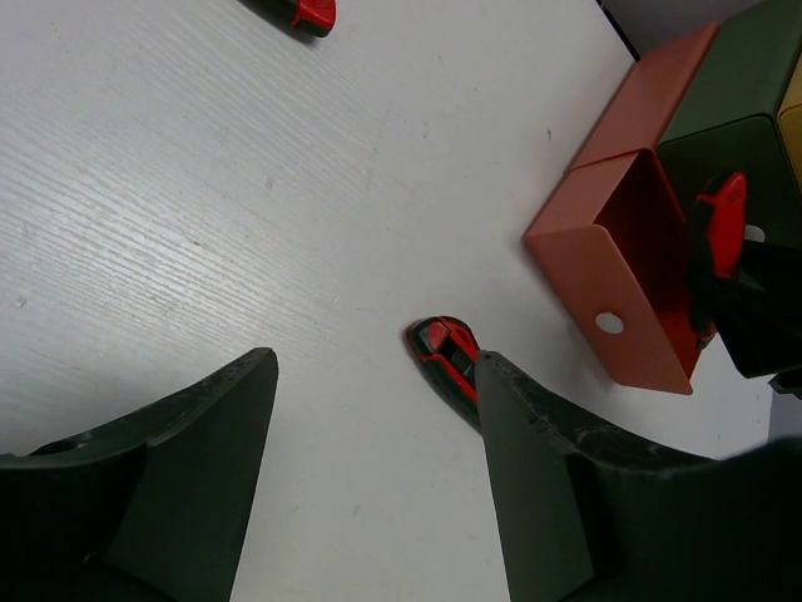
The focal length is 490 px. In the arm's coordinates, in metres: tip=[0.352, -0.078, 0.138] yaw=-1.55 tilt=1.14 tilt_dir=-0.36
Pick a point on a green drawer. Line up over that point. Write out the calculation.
Green drawer: pixel (722, 128)
Spot straight below the gripper: (226, 361)
Offset right in the picture ~ 0.275 m
Offset up in the picture ~ 0.156 m
Picture right, in the arm's axes = (cos(yaw), sin(yaw)) = (cos(-1.55), sin(-1.55)) = (0.021, -1.000)
Picture up, in the arm's axes = (-sin(yaw), cos(yaw)) = (1.000, 0.021)
Move = offset right * picture right + offset up * picture up = 0.275 * (0.021, -1.000) + 0.156 * (1.000, 0.021) = (0.162, -0.272) m
Goal = tip + move = (0.352, -0.078) + (0.162, -0.272) = (0.514, -0.350) m
Length of the move = sqrt(0.162**2 + (-0.272)**2) = 0.317 m
Already lined up (within 0.02 m)? 0.317 >= 0.02, so no
